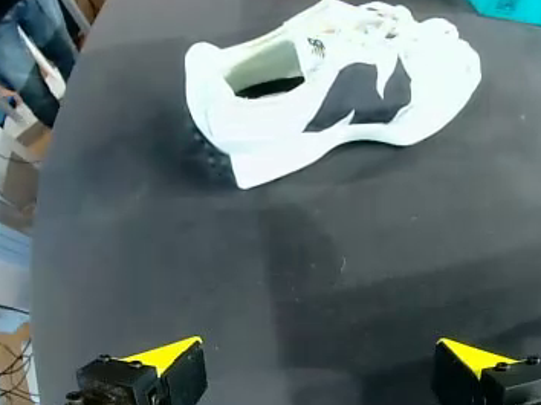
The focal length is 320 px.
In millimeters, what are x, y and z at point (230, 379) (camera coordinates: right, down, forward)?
(-38, 143, 234)

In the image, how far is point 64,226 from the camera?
31.7 centimetres

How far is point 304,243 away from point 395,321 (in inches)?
3.89

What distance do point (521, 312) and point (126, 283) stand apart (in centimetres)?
36.8

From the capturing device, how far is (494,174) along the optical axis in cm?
25.9

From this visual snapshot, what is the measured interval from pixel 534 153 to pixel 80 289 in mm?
506

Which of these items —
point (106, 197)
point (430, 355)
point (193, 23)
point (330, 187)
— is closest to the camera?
point (430, 355)

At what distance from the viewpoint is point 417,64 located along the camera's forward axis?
0.763 feet

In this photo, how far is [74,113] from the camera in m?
0.39

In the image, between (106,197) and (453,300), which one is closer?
(453,300)

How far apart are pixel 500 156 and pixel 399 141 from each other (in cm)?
11.4

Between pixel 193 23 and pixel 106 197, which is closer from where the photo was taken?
pixel 106 197

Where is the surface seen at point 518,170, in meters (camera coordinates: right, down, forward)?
(0.250, -0.039, 0.256)

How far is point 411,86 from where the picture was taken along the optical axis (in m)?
0.24

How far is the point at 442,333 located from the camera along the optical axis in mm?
218

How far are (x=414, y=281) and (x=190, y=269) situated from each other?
19.3 centimetres

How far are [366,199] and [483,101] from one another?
7.57 inches

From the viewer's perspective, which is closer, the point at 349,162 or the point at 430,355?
the point at 430,355

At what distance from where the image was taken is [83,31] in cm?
129.4

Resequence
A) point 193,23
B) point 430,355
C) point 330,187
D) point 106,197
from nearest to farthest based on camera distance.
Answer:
point 430,355
point 330,187
point 106,197
point 193,23

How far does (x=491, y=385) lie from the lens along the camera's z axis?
5.5cm

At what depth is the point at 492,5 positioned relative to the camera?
32.4cm

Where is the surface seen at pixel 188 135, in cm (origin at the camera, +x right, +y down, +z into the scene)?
(-8.8, -7.1, 32.9)
